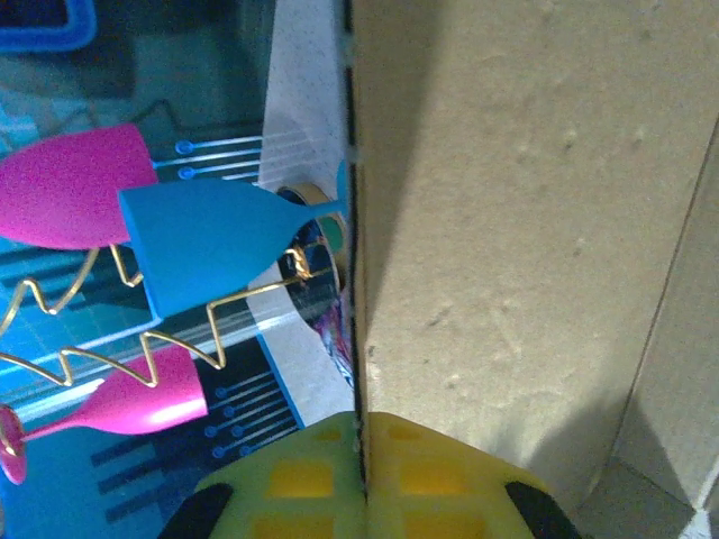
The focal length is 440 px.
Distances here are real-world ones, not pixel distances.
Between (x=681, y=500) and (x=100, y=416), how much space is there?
451 mm

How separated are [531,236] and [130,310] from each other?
0.656m

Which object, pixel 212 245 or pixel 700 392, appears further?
pixel 212 245

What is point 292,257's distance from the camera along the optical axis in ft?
1.486

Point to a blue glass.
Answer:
[203,253]

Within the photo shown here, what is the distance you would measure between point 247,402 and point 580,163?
0.744 m

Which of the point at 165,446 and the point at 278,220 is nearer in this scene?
the point at 278,220

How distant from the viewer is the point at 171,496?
25.96 inches

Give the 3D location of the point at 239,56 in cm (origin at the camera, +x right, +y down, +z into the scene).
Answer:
(-11.2, -20.0, 40.2)

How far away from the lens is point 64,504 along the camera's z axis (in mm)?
620

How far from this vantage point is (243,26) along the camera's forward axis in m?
0.381

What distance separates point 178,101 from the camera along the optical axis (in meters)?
0.410

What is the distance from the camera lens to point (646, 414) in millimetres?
196

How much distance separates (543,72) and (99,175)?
286mm

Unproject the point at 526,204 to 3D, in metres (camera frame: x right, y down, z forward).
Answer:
(0.043, -0.018, 0.114)

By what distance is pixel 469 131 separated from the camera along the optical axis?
3.76 inches

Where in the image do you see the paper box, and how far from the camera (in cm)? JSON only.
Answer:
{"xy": [506, 225], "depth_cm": 11.3}

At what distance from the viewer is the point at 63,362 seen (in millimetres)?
354

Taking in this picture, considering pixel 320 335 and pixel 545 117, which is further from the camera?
pixel 320 335
